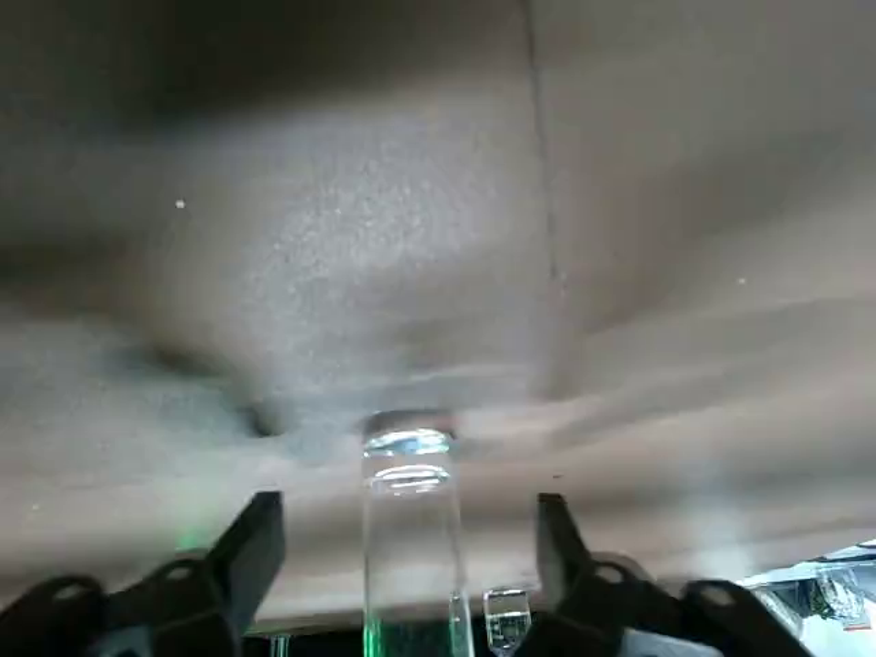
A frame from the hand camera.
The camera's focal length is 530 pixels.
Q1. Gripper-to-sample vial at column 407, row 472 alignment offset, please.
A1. Left 0.1 cm / up 1.4 cm

